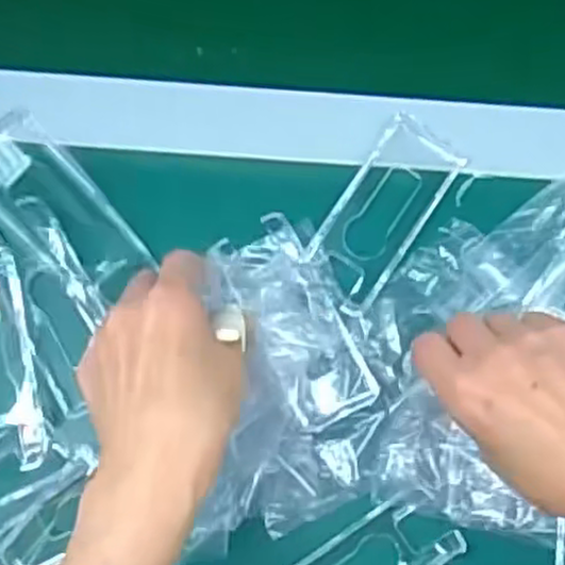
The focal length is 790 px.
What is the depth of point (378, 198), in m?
0.414
